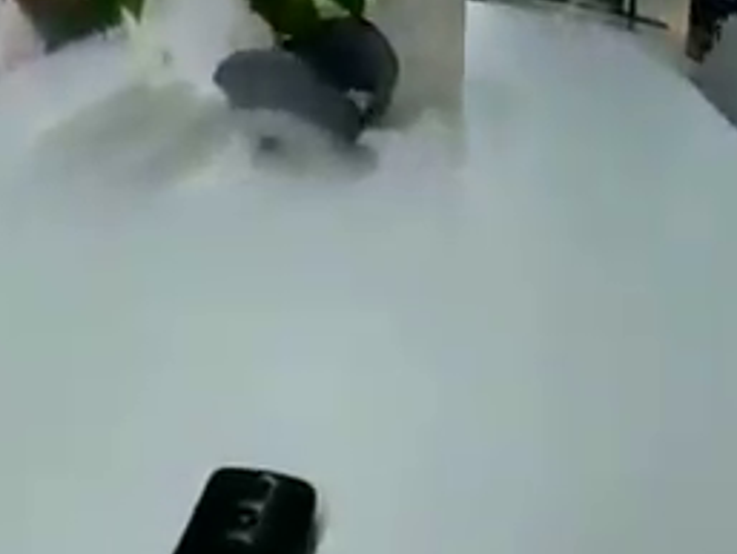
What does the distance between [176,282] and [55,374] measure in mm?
85

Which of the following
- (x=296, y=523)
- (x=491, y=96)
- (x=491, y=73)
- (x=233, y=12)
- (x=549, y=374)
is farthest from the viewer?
(x=491, y=73)

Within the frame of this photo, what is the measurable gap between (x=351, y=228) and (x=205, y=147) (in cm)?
18.2

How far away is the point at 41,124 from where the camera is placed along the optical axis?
0.58 meters

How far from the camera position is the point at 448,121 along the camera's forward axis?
53.1 centimetres

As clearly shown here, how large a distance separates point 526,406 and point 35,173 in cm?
42.8

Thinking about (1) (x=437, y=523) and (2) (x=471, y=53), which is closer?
(1) (x=437, y=523)

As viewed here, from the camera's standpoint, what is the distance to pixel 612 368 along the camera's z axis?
0.890ft

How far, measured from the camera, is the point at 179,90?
63.4 centimetres

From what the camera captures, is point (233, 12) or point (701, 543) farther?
point (233, 12)

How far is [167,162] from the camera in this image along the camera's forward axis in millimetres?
455

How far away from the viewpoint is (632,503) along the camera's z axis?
0.21 meters

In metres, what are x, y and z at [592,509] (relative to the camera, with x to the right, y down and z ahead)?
(0.088, 0.078, 0.205)

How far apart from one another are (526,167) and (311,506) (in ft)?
1.13

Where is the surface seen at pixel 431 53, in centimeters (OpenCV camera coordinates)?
(6.7, -20.7, 53.4)

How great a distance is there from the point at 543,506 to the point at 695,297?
0.657 ft

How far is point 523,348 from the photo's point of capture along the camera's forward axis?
278 mm

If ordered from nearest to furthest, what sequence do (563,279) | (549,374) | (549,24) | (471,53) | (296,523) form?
1. (296,523)
2. (549,374)
3. (563,279)
4. (471,53)
5. (549,24)

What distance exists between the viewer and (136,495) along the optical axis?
0.20 m

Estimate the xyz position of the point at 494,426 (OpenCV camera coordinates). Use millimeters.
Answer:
(52, 56, 236)

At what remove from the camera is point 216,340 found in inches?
10.70

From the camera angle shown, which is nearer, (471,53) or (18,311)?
(18,311)

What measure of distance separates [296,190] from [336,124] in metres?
0.06
